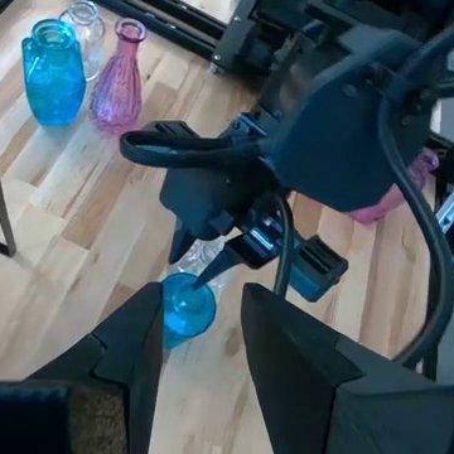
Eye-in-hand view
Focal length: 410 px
To aim at the blue vase @ (x=52, y=56), where should the TCP go, across and up or down in m?
Answer: left 0.142, up 0.083
How far apart are the fingertips and the pink vase @ (x=116, y=92) in m?
Answer: 0.445
How far does the arm still need to advance before the fingertips are even with the blue vase @ (x=52, y=56) in m?
Answer: 0.387
